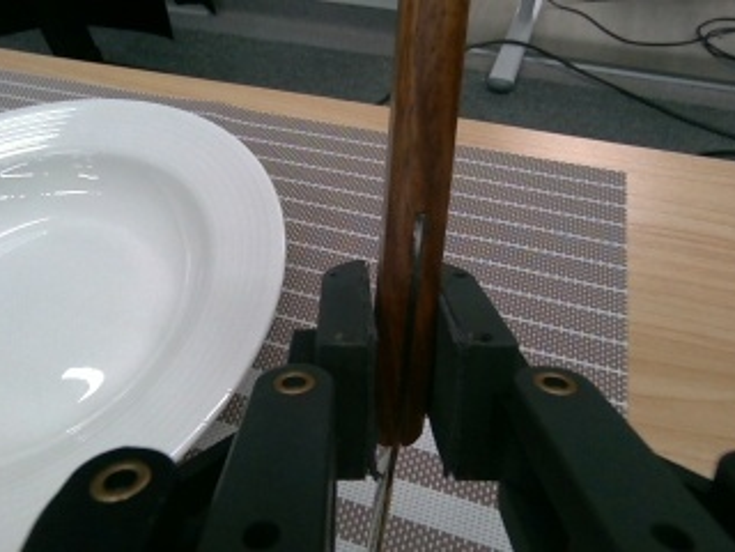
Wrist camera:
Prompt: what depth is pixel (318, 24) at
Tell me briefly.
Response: About 64.1 inches.

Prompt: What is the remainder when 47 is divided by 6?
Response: The remainder is 5.

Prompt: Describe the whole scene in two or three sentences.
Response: A black two-fingered gripper holds an upright brown wooden handle with a thin metal piece extending from its lower end. Beside it, a shiny white dish sits on a brown and white striped woven placemat on a light wooden table. Beyond the table there is a dark carpeted floor with black cables and part of a furniture leg.

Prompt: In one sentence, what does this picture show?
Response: It shows a black gripper holding a utensil by its wooden handle over a striped placemat, next to a white dish on a wooden table.

